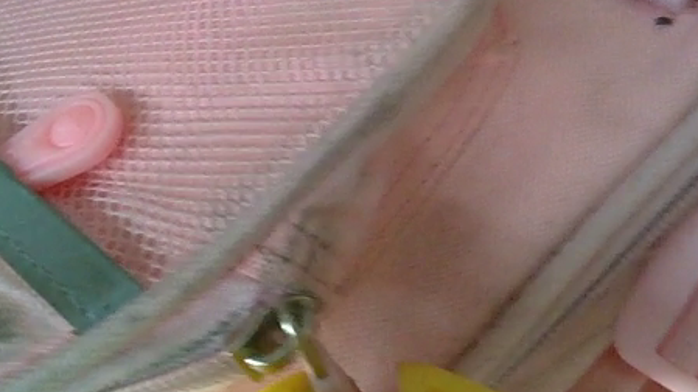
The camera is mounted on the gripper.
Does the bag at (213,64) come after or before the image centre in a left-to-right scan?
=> before
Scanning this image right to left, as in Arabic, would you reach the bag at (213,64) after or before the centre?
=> after
